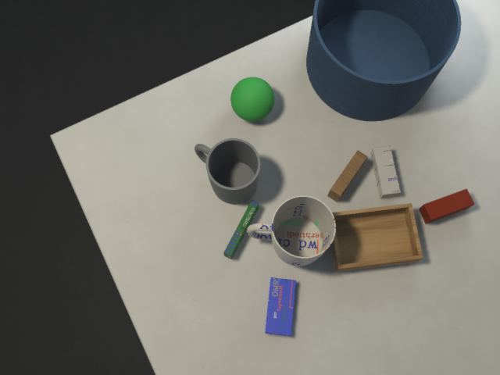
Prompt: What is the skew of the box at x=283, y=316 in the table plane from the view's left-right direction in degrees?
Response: 84

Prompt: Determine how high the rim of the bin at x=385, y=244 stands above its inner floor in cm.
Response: 3

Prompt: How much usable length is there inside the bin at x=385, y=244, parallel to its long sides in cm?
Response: 11

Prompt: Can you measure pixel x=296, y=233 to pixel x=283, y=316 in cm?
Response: 12

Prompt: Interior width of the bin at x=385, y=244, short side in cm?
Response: 7

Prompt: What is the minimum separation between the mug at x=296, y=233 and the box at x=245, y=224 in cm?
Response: 1

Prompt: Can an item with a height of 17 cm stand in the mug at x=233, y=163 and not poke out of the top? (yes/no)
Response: no

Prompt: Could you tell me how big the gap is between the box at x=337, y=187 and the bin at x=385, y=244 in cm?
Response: 2

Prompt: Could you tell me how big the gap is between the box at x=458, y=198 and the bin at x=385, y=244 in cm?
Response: 2

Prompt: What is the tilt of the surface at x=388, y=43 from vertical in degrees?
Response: 90

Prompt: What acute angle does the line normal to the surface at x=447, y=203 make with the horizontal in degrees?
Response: 90

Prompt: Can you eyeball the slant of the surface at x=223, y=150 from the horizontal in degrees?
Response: 89

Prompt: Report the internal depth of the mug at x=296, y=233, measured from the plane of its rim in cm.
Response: 10

